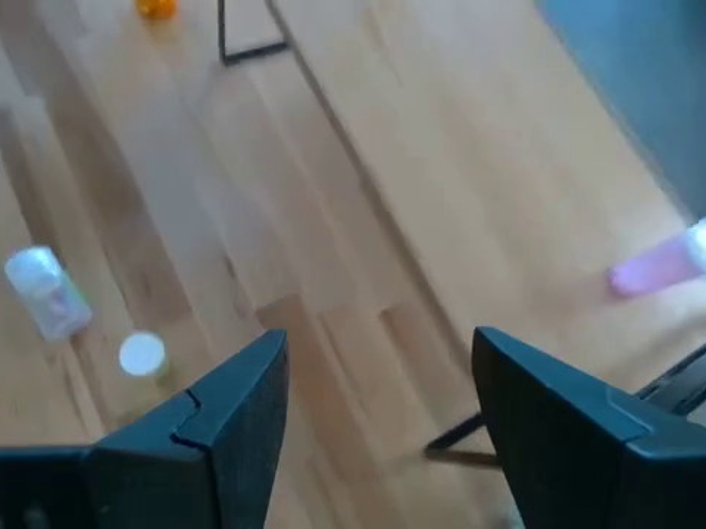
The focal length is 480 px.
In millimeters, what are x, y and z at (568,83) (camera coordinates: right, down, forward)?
(155, -131, 346)

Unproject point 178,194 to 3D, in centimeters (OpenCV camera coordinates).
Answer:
(-14.8, -5.9, 40.0)

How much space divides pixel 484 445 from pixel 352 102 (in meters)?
0.292

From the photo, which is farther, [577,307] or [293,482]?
[293,482]

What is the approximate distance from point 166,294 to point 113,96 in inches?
7.46

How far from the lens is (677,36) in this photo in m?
2.061

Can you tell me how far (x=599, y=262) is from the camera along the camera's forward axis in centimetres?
30.1

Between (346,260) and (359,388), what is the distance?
10.9 centimetres

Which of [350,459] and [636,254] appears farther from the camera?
[350,459]

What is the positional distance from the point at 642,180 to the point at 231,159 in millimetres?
323

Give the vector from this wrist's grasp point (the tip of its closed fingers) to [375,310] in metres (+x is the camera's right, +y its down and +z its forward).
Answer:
(0.011, 0.021, 0.302)

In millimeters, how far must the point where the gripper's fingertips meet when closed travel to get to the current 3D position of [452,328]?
161

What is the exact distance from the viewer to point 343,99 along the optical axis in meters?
0.294

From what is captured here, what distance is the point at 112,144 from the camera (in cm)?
40.0

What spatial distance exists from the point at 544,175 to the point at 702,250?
0.101 meters

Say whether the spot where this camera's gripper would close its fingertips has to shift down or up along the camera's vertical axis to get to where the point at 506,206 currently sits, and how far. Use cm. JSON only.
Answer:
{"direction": "up", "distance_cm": 5.5}

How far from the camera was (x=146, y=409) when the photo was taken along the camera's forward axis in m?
0.342

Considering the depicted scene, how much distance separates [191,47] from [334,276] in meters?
0.261

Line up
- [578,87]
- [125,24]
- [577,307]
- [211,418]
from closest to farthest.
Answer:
[211,418] → [577,307] → [578,87] → [125,24]

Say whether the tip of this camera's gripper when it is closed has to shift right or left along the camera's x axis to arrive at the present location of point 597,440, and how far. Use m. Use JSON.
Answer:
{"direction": "right", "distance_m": 0.024}

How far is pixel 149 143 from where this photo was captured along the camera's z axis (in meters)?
0.409

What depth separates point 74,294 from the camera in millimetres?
337

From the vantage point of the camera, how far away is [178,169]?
40.8 cm

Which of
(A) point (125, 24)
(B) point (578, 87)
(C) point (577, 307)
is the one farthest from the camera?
(A) point (125, 24)

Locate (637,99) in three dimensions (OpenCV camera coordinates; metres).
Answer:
(1.110, -0.646, 1.873)

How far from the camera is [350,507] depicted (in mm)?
356

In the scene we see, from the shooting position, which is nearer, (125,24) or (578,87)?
(578,87)
